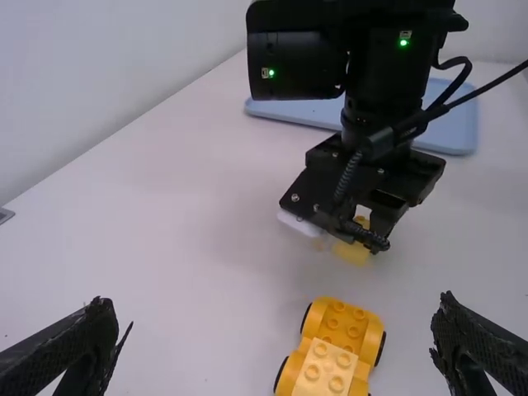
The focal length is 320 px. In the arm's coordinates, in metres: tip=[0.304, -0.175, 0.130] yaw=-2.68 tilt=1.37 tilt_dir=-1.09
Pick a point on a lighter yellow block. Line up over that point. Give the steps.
Lighter yellow block: pixel (323, 370)
Going straight down, the gripper lands: below the image
Offset right in the image ≈ 0.023 m
Offset up in the image ≈ 0.042 m
Image right, in the arm's axes = (cos(yaw), sin(yaw)) = (cos(-2.68), sin(-2.68)) = (-0.895, -0.445)
Image up, in the arm's axes = (-sin(yaw), cos(yaw)) = (0.445, -0.895)
Move = offset right * image right + offset up * image up = 0.023 * (-0.895, -0.445) + 0.042 * (0.445, -0.895) = (-0.002, -0.048) m
New position = tip + move = (0.304, -0.175) + (-0.002, -0.048) = (0.302, -0.223) m
Length of the move = sqrt((-0.002)^2 + (-0.048)^2) = 0.048 m
Lined up to begin with (within 0.02 m)? 0.048 >= 0.02, so no
